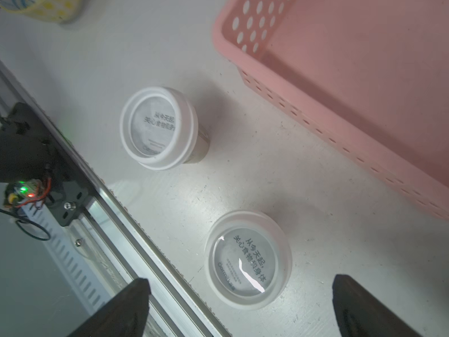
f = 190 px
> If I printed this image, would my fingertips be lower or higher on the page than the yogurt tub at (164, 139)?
Lower.
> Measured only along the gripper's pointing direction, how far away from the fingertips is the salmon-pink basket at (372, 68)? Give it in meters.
About 0.159 m.
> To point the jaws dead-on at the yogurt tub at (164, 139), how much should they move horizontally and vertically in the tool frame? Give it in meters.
Left: 0.059 m; up: 0.040 m.
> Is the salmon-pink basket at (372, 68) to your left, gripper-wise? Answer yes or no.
No.
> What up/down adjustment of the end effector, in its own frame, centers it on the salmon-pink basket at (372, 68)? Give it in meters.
Up: 0.092 m.
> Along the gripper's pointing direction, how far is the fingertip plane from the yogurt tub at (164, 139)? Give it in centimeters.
About 9.6 cm.
